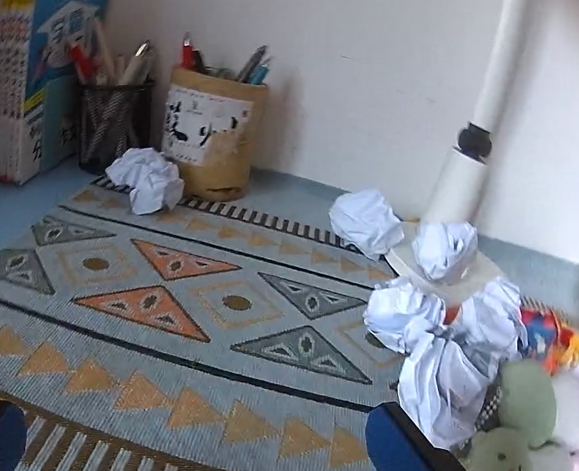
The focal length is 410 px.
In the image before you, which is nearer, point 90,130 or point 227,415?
point 227,415

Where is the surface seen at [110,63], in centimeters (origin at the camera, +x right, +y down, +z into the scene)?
(-16.8, -17.8, 35.6)

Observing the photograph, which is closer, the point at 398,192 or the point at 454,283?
the point at 454,283

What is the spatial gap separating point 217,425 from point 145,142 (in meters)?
0.332

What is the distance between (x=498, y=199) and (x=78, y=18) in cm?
51.2

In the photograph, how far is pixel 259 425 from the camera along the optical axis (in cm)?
18.1

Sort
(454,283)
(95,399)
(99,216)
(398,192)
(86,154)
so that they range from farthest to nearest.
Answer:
1. (398,192)
2. (86,154)
3. (454,283)
4. (99,216)
5. (95,399)

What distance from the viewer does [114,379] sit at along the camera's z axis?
0.582ft

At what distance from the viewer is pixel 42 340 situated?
0.597 feet

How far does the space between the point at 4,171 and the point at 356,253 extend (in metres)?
0.343

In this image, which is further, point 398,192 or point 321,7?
point 398,192

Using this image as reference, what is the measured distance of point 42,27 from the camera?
0.281 m

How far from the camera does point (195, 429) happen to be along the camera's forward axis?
0.167 metres

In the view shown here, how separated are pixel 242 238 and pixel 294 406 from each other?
0.568 feet

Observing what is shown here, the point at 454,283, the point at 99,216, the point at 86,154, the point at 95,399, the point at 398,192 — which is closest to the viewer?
the point at 95,399

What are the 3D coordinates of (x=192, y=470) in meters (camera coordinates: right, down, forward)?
(-0.037, 0.098, 0.148)

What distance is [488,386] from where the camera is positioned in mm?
196

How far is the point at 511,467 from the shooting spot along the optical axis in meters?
0.153

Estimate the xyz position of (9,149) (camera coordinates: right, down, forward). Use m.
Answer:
(-0.250, -0.089, 0.308)

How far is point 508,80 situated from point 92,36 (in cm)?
42.0

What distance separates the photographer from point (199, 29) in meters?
0.404

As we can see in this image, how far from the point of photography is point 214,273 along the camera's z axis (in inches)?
11.24

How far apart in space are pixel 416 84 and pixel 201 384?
0.382m
